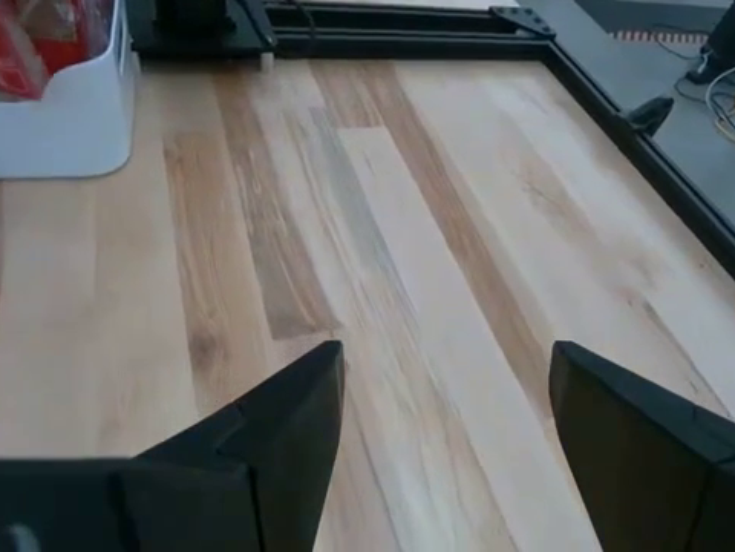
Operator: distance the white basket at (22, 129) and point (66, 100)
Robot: 3.3cm
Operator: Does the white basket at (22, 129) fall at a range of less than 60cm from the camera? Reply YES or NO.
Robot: YES
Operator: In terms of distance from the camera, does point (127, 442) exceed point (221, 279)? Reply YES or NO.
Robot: NO
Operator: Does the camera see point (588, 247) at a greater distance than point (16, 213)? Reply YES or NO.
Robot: YES
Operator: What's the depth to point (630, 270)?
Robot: 36.3cm
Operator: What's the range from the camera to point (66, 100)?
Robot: 29.2cm
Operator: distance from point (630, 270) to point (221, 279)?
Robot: 29.4cm
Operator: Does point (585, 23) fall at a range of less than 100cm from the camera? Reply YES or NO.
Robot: NO
